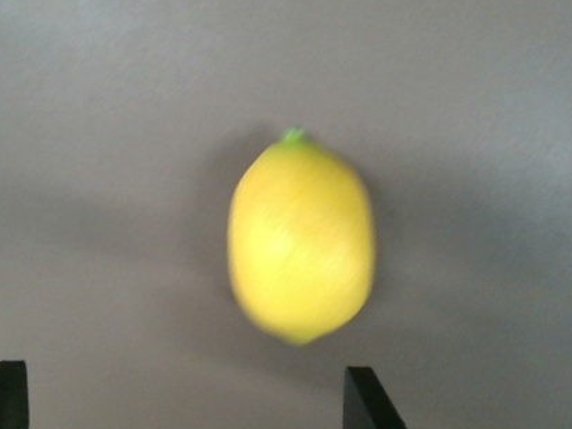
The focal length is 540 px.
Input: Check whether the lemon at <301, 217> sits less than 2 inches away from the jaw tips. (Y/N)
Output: N.
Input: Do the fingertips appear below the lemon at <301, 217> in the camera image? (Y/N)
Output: Y.
